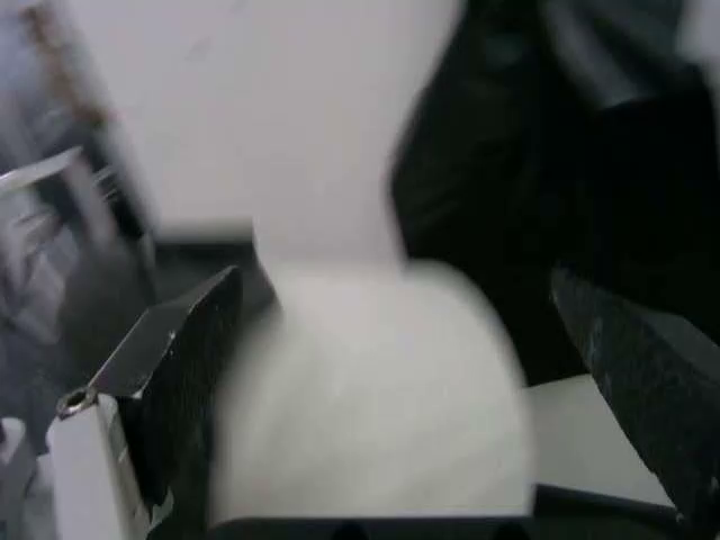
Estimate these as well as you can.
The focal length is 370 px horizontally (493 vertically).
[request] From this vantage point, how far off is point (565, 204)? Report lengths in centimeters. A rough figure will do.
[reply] approx. 36 cm
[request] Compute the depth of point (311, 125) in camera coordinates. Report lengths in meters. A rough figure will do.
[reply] approx. 0.53 m
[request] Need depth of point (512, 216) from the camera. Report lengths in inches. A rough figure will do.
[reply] approx. 15 in
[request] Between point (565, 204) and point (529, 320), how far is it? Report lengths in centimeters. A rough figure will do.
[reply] approx. 11 cm
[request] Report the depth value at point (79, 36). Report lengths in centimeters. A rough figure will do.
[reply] approx. 72 cm
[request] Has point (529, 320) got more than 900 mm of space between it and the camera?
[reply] no
